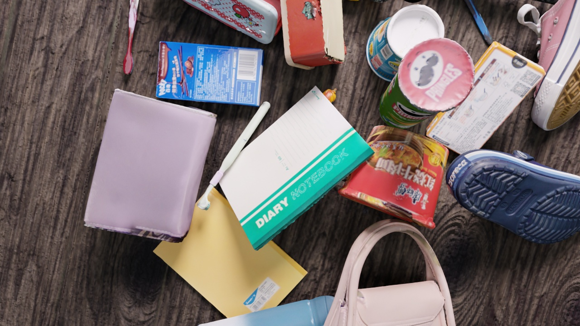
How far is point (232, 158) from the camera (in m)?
0.616
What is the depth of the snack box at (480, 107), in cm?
57.6
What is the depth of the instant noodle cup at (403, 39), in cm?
56.8
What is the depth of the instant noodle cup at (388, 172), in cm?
57.9
